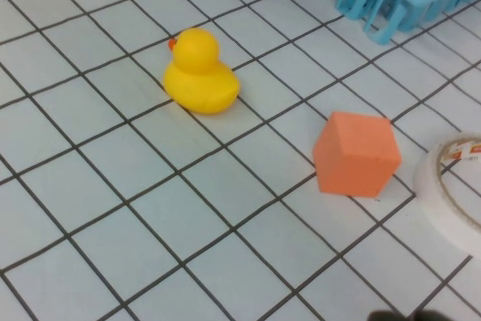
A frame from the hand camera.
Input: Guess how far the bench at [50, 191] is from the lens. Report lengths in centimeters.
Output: 34.1cm.
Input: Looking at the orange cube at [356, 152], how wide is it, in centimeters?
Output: 5.5cm.
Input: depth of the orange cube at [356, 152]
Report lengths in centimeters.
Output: 35.4cm.
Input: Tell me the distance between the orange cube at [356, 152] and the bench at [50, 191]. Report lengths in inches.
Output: 7.0in.
